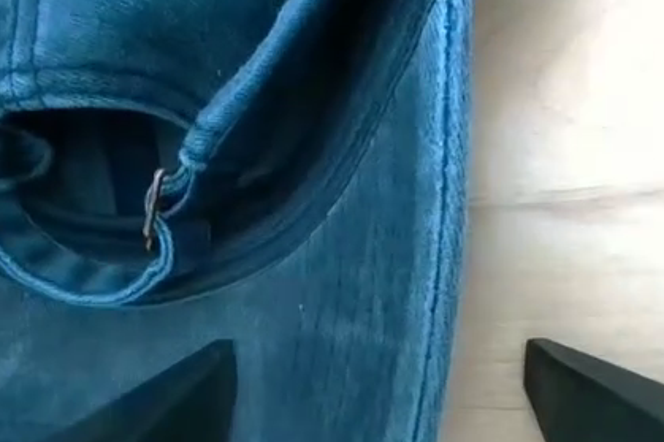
Question: I need to point straight at the hat at [141, 156]. How much left/right, how much up/down? Reply in plain English.
Answer: Before approaching the hat at [141, 156], the arm must first move 0.056 metres to the left and 0.038 metres up.

Question: Report the distance the hat at [141, 156] lies ahead of the fingertips along the gripper's heading. Reply in plain English.
Answer: The hat at [141, 156] lies ahead of the gripper tips, along the gripper axis, by 0.030 metres.

